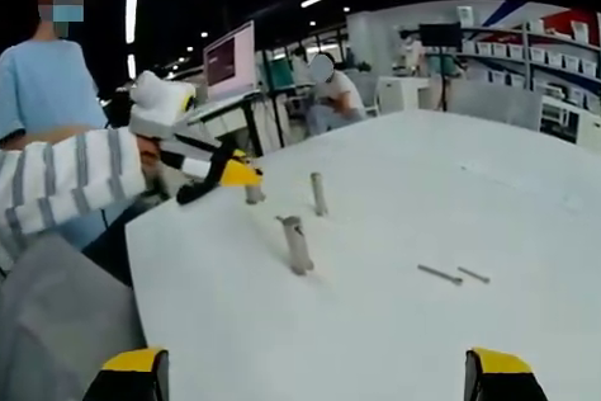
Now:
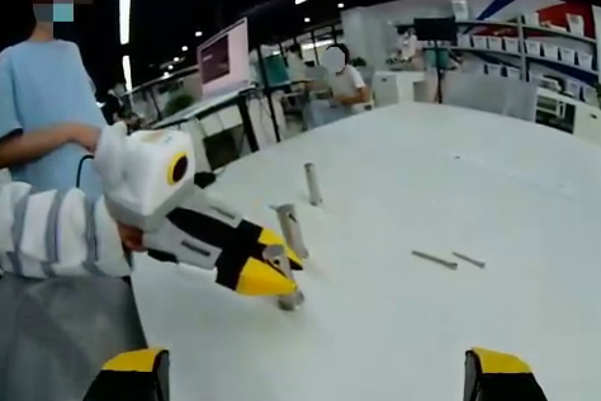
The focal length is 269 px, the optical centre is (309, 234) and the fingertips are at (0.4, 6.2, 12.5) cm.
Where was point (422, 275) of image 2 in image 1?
[426, 289]
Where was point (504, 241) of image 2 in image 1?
[507, 255]
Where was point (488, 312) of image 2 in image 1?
[491, 327]
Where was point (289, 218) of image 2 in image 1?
[295, 231]
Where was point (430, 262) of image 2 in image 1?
[435, 276]
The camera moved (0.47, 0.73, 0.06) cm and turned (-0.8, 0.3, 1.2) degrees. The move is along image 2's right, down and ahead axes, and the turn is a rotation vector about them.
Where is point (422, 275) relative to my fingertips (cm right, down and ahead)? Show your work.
Same point in image 1: (426, 289)
Lens distortion: small
Corrected for the turn = (426, 289) rotated by (0.8, -0.3, -1.2) degrees = (425, 283)
Disparity in y = 283 - 275 = 8 px, too small to triangulate
Depth by eye ≈ 24.7 cm
Right of the camera ≈ 11.1 cm
Down from the camera ≈ 4.1 cm
From the fingertips = (right, down, depth) - fingertips = (11.1, 4.1, 24.7) - (0.4, 6.2, 12.5) = (10.7, -2.1, 12.2) cm
Between the fingers? no
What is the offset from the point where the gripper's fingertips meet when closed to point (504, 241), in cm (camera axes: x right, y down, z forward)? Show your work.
Same point in image 1: (507, 255)
Lens distortion: too large to triangulate
Depth by eye ≈ 25.5 cm
Right of the camera ≈ 22.8 cm
Down from the camera ≈ 0.9 cm
From the fingertips = (right, down, depth) - fingertips = (22.8, 0.9, 25.5) - (0.4, 6.2, 12.5) = (22.4, -5.3, 13.0) cm
Between the fingers? no
